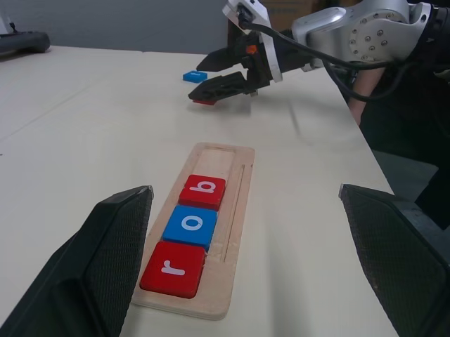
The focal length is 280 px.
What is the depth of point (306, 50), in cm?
28.9
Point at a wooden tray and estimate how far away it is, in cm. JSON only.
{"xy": [228, 163], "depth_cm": 24.0}
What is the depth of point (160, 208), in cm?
20.1
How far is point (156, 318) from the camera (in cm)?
13.7
